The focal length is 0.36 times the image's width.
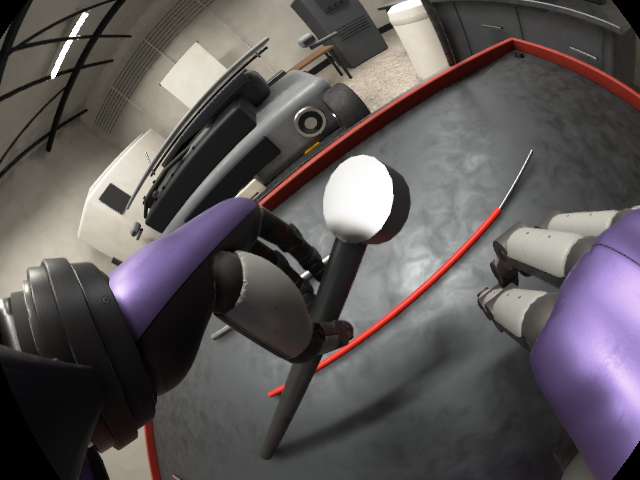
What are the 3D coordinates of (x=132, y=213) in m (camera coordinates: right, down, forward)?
(-3.060, -0.432, 2.816)

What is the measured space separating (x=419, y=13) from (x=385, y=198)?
2728 mm

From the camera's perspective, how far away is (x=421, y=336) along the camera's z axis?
1.261ft

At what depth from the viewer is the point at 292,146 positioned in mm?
2141

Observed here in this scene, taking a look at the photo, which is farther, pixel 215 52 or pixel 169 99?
pixel 169 99

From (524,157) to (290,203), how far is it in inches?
30.79

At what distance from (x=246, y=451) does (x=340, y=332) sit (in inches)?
24.58

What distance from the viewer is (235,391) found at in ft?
1.883

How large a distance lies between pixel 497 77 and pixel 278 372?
4.090ft

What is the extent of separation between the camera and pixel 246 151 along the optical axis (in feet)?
6.721

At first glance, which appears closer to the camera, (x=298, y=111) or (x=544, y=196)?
(x=544, y=196)

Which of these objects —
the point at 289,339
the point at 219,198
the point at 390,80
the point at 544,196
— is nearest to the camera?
the point at 289,339

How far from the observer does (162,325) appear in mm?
71

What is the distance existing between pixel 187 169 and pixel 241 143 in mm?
651

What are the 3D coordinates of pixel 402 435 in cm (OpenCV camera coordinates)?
(15.6, 37.0, 29.9)

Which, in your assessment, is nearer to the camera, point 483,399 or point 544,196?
point 483,399

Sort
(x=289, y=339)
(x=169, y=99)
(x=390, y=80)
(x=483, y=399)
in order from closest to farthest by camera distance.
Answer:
(x=289, y=339) → (x=483, y=399) → (x=390, y=80) → (x=169, y=99)

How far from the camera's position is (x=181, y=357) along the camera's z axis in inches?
3.04

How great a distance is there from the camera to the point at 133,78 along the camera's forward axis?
3270 mm

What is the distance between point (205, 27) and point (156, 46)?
4.287 ft

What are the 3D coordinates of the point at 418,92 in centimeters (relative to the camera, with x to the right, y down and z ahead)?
(35.7, -53.5, 65.2)

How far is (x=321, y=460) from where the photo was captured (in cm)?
34.1

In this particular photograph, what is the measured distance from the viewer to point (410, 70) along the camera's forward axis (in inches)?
95.15
